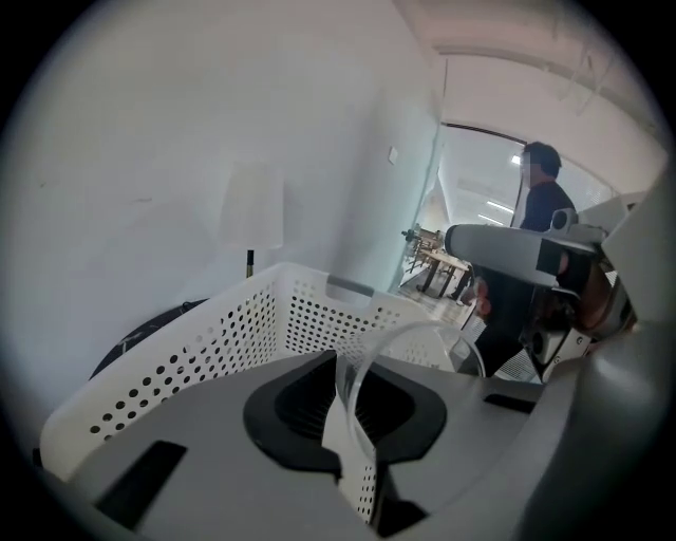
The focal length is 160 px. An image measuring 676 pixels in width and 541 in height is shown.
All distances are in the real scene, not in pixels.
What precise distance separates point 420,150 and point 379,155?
73.2cm

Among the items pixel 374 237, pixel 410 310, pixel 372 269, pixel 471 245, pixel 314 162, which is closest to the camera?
pixel 471 245

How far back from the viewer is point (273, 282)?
0.252 metres

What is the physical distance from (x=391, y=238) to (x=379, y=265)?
0.252m

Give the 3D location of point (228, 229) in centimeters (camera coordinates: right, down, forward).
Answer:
(-22.7, -8.6, 29.0)

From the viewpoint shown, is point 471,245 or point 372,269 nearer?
point 471,245

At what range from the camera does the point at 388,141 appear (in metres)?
0.734

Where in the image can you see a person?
(545,200)

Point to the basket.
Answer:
(210, 350)

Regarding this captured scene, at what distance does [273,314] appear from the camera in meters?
0.281

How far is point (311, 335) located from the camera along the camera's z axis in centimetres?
31.6

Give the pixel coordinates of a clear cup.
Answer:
(413,328)

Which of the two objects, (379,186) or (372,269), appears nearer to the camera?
(379,186)

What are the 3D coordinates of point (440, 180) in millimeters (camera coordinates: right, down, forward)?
(1938, -1708, 2453)

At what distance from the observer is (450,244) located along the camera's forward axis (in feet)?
0.336

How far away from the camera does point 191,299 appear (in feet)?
1.215

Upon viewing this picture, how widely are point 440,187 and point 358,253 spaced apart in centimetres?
296.3

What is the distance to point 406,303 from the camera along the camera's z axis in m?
0.255

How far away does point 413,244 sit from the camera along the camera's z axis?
0.979 m

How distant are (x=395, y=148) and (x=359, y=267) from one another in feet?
2.659
